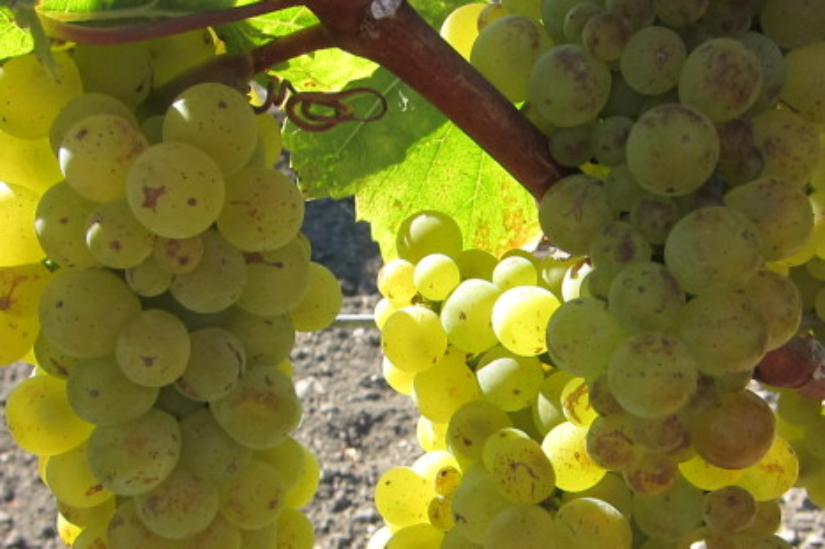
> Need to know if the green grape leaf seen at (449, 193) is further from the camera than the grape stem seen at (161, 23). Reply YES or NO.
YES
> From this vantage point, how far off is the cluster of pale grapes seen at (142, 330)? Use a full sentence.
The cluster of pale grapes seen at (142, 330) sits 24.4 cm from the camera.
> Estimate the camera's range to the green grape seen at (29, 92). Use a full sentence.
From where the picture was taken, the green grape seen at (29, 92) is about 24.5 cm away.
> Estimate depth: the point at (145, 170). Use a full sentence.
The z-distance from the camera to the point at (145, 170) is 23.1 cm.
